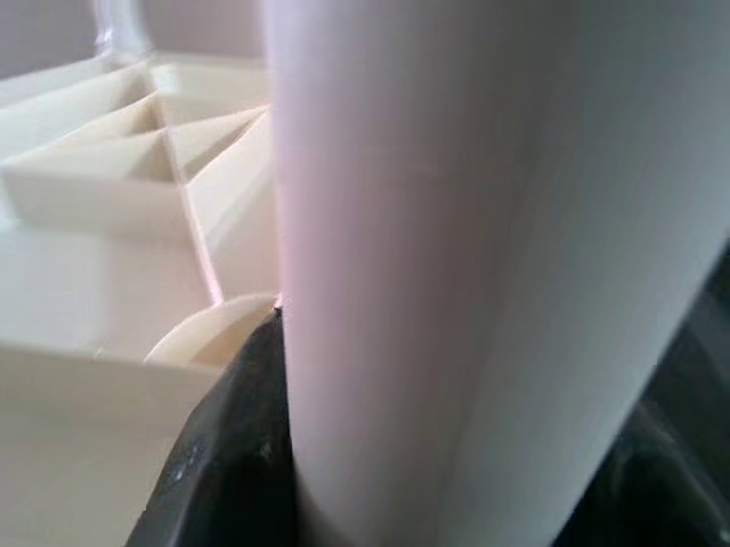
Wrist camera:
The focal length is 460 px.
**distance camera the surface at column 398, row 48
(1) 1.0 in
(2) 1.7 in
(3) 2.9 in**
2

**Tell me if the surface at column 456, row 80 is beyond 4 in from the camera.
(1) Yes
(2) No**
2

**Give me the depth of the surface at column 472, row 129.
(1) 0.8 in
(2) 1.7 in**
2

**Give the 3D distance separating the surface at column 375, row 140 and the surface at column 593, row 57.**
0.8 in

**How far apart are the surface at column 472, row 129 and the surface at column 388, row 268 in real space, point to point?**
0.7 in

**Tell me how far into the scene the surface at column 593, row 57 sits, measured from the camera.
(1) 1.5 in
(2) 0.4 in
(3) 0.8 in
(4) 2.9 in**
1

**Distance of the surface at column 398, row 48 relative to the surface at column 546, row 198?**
0.8 in

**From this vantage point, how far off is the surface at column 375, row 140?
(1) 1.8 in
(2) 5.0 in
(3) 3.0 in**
1

